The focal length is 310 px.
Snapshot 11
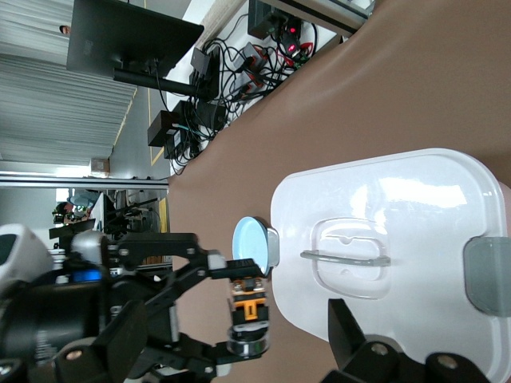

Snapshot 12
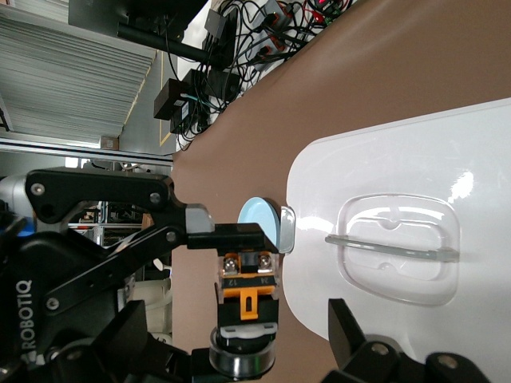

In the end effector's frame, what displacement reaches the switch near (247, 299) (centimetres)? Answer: 0.6 right, 0.7 up, 0.8 back
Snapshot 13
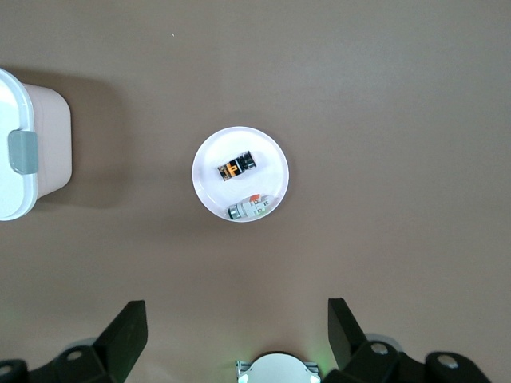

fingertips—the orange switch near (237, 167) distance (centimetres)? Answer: 41.1
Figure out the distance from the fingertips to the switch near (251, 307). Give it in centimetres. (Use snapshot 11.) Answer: 8.3
